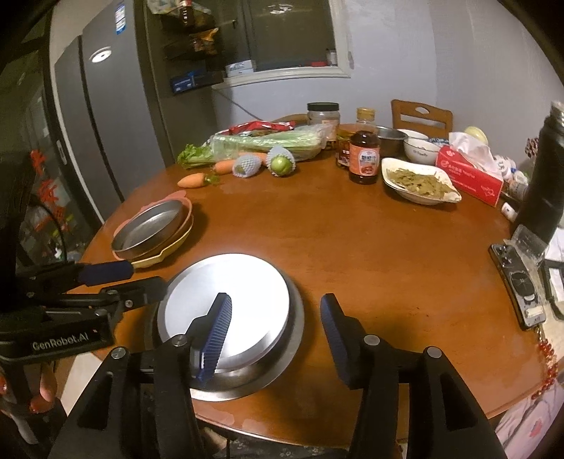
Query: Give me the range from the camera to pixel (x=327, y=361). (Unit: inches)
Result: 6.8 inches
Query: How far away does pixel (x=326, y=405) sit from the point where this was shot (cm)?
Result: 14.2 centimeters
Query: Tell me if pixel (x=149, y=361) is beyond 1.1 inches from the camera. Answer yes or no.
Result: Yes
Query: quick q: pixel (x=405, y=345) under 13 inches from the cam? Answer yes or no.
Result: Yes
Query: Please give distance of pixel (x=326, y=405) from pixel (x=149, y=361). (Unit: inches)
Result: 5.8 inches
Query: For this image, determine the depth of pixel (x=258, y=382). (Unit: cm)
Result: 12.6 centimeters
